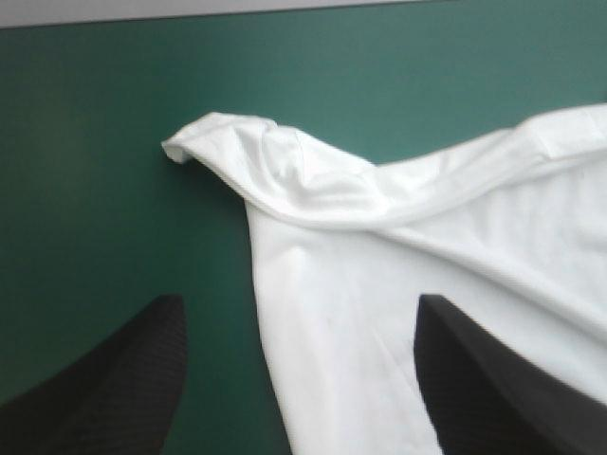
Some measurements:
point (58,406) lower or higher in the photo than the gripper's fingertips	lower
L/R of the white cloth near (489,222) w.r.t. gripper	right
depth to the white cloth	33 centimetres
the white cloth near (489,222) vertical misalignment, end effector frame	down by 6 centimetres
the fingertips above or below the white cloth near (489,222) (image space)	below
